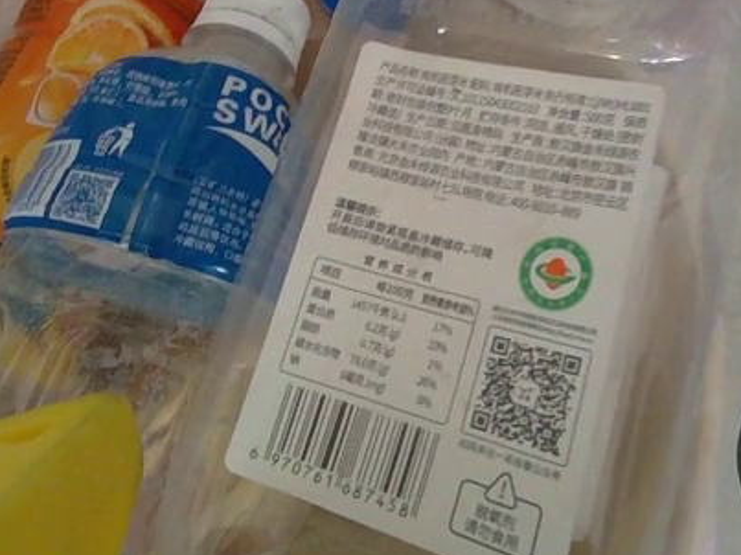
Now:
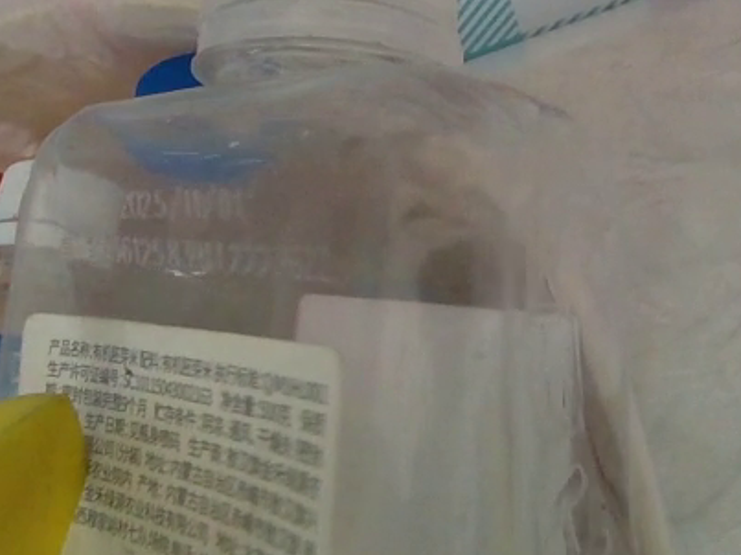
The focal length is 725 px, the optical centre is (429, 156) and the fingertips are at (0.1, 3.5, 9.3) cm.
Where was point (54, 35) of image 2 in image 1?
out of view
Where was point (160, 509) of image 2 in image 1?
[476, 173]
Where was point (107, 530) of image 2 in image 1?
[419, 185]
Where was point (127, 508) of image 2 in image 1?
[442, 172]
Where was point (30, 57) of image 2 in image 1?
out of view
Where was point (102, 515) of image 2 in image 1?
[415, 176]
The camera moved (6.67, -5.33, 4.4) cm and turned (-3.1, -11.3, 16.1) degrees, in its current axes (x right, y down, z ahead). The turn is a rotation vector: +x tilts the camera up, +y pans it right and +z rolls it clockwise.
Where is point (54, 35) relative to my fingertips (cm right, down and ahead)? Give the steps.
In image 1: out of view, so can't triangulate
Estimated depth ≈ 17.0 cm
Right of the camera = (x − centre x) × depth / focal length = (54 − 429) × 17.0 / 725 = -8.8 cm
Down from the camera = (y − centre y) × depth / focal length = (35 − 156) × 17.0 / 725 = -2.8 cm
From the fingertips = (right, down, depth) − fingertips = (-8.8, -2.8, 17.0) − (0.1, 3.5, 9.3) = (-8.9, -6.3, 7.7) cm
Is that point where the fingertips would close? no
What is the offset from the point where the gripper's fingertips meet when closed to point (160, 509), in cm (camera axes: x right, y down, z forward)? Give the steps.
In image 1: (476, 173)
Lens distortion: small
Corrected for the turn = (476, 173) rotated by (3.1, 11.3, -16.1) degrees = (619, 99)
Parallax in x = 619 − 160 = 459 px
Pixels from centre = 619 − 429 = 190 px
Depth = (focal length × move right − pixels from centre × move ahead) / parallax = (725 × 6.67 − 190 × 4.4) / 459 = (4835.75 − 836) / 459 = 3999.75 / 459 = 8.7 cm
Right of the camera = (x − centre x) × depth / focal length = (160 − 429) × 8.7 / 725 = -3.2 cm
Down from the camera = (y − centre y) × depth / focal length = (509 − 156) × 8.7 / 725 = 4.2 cm
From the fingertips = (right, down, depth) − fingertips = (-3.2, 4.2, 8.7) − (0.1, 3.5, 9.3) = (-3.3, 0.7, -0.6) cm
Is that point where the fingertips would close? maybe
